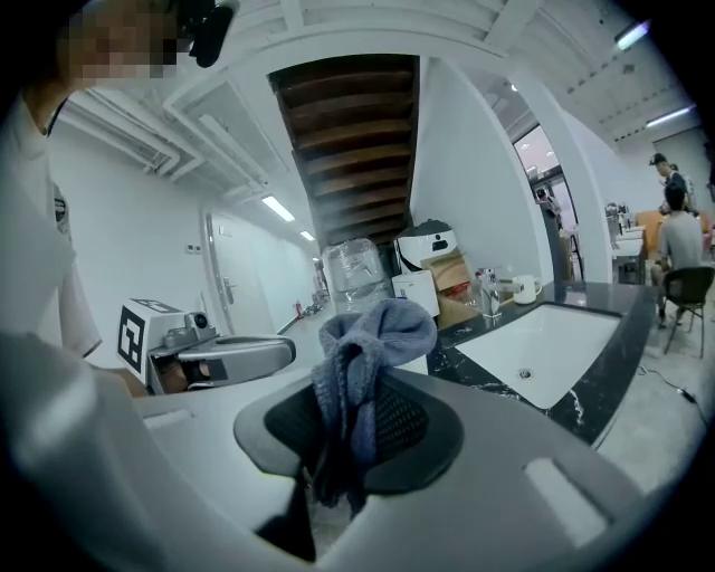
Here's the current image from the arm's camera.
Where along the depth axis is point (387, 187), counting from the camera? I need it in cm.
198.3 centimeters
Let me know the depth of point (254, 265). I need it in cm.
250.6 centimeters
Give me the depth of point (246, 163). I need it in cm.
152.4 centimeters
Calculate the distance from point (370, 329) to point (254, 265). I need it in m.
2.926 meters
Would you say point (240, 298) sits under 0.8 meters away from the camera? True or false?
false
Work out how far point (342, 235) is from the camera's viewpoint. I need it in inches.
95.2 inches
